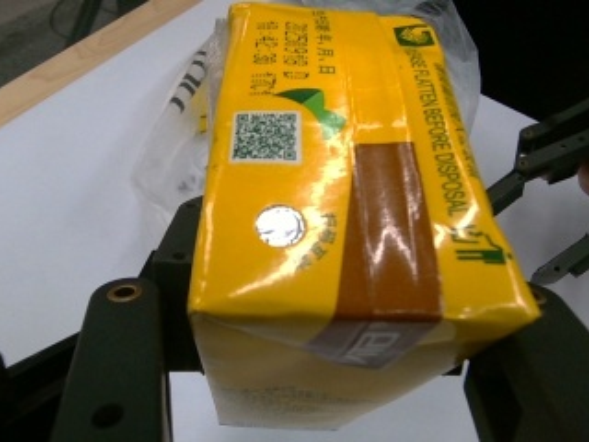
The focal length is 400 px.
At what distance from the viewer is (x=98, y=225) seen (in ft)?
0.883

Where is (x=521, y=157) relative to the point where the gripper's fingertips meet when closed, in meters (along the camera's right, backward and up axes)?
(0.146, -0.158, 0.043)

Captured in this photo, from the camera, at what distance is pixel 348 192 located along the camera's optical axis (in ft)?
0.222

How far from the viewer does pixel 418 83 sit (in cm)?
8.4

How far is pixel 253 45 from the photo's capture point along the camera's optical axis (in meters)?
0.085

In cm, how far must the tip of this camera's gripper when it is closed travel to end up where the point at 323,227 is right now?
4.9

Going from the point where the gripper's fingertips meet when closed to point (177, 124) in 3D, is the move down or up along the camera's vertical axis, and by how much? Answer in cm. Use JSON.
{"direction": "up", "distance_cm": 7.0}

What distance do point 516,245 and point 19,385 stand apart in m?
0.379

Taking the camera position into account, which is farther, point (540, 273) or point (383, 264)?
point (540, 273)

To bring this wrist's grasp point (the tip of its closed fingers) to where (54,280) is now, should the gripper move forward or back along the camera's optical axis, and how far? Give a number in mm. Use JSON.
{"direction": "forward", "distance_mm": 130}

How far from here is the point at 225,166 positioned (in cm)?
6.7

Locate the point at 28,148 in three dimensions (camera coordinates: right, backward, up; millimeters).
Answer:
(-205, -289, 56)

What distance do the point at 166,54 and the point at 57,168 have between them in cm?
16.7

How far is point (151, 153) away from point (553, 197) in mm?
371

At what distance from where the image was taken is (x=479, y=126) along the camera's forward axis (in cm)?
43.6

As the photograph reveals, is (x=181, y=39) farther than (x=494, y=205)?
Yes

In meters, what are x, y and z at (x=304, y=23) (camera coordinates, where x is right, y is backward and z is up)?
(0.002, -0.091, 0.045)

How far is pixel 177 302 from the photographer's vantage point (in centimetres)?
8.1

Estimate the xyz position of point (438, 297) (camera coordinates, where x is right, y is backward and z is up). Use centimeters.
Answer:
(2.1, -6.0, -1.1)

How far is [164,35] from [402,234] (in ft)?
1.356

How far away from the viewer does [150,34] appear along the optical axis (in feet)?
1.398

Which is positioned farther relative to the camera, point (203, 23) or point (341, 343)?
point (203, 23)

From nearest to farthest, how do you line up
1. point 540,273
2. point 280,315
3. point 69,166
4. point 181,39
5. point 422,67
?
point 280,315, point 422,67, point 540,273, point 69,166, point 181,39

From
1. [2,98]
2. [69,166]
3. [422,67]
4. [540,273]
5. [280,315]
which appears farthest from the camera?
[2,98]

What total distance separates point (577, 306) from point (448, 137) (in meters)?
0.338

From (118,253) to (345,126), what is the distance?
0.757 feet

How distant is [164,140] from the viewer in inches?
10.41
